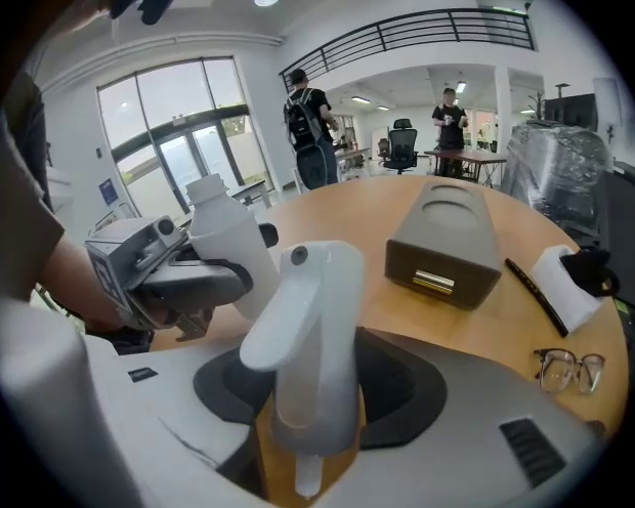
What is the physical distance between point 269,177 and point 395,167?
5.105 meters

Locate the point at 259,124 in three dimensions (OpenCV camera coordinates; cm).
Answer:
(-224.2, -495.6, 464.4)

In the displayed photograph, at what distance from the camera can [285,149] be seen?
579.4 centimetres

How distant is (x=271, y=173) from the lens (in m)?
5.889

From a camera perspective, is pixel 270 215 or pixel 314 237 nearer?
pixel 314 237

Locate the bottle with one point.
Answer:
[227, 247]

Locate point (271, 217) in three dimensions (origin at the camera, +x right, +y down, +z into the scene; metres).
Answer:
(-0.204, -0.162, 0.662)

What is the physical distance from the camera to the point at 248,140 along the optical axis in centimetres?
489.1

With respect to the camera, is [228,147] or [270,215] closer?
[270,215]

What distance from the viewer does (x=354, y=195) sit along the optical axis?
2.097ft

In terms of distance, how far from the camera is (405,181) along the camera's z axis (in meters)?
0.673

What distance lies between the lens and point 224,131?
4.120 metres

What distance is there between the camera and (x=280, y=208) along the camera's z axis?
73.5cm

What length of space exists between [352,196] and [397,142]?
3972 mm

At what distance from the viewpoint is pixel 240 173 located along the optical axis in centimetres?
511.6

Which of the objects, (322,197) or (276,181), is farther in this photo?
(276,181)

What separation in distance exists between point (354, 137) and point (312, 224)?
36.331 ft

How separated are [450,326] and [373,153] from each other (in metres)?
11.738
